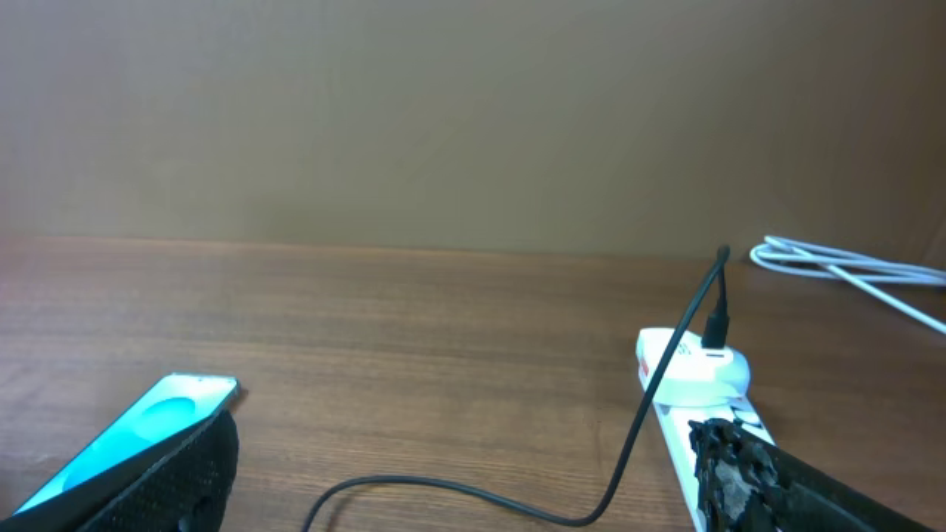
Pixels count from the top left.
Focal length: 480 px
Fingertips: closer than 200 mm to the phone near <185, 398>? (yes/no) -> no
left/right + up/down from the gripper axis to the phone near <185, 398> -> 219 mm to the left, 175 mm down
